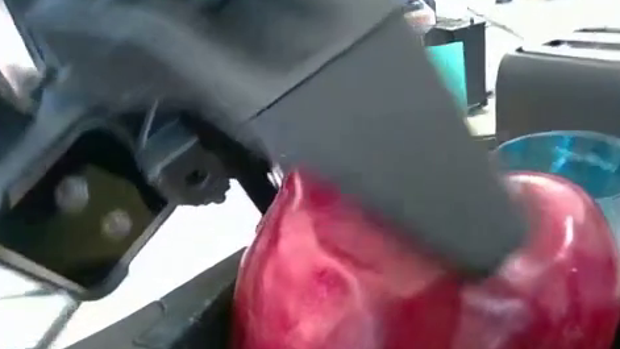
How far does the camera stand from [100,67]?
7.6 cm

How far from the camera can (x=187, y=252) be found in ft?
1.597

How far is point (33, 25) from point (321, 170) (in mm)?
54

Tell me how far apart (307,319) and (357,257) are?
0.012m

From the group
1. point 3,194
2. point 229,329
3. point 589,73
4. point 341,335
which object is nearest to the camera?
point 341,335

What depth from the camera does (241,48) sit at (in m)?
0.069

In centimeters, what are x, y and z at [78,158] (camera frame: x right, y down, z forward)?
(-6.8, -0.4, 13.0)

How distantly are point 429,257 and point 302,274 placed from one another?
0.019m

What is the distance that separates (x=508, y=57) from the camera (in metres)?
0.393

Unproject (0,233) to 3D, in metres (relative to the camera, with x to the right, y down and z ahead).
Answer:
(-0.085, 0.017, 0.122)

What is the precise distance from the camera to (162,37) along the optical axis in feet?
0.240

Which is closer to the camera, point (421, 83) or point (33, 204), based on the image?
point (421, 83)

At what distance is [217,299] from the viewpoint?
78 millimetres

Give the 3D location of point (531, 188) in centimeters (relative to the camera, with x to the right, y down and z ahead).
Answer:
(3.6, 0.2, 6.6)

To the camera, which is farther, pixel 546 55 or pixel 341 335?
pixel 546 55

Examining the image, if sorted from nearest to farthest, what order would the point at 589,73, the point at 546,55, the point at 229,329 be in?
1. the point at 229,329
2. the point at 589,73
3. the point at 546,55

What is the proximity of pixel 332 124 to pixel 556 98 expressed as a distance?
0.356 m

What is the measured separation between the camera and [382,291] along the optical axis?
0.058 meters

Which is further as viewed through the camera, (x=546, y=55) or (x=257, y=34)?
(x=546, y=55)

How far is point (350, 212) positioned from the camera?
63 millimetres

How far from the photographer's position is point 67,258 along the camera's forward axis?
138 millimetres

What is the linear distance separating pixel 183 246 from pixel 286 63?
0.458m

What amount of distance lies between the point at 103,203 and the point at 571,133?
276mm
